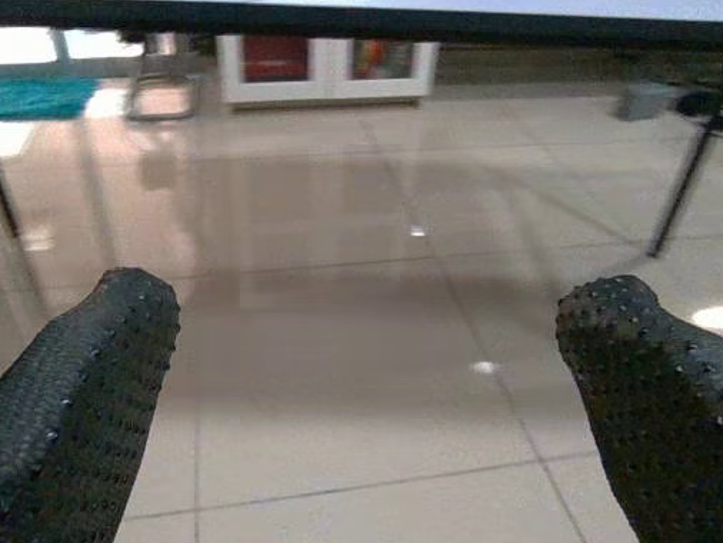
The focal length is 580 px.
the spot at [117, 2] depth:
456 millimeters
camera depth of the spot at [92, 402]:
66 millimeters
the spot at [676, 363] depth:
73 millimeters
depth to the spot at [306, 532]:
765 millimeters
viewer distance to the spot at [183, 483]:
799 millimeters
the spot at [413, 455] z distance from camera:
856 millimeters
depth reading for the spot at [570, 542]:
774 millimeters
